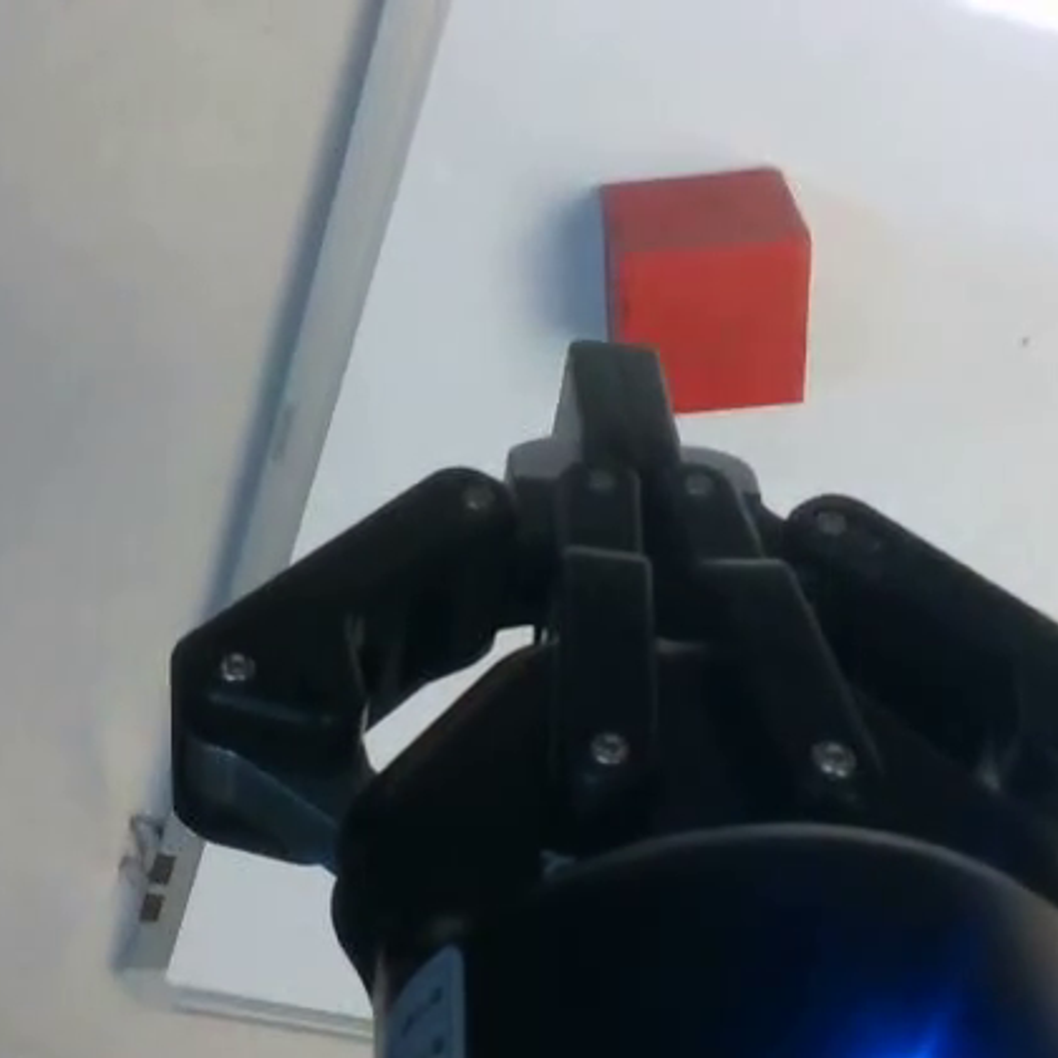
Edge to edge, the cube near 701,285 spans 51 mm.
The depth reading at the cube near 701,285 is 397 mm.
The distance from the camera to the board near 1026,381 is 477 mm.
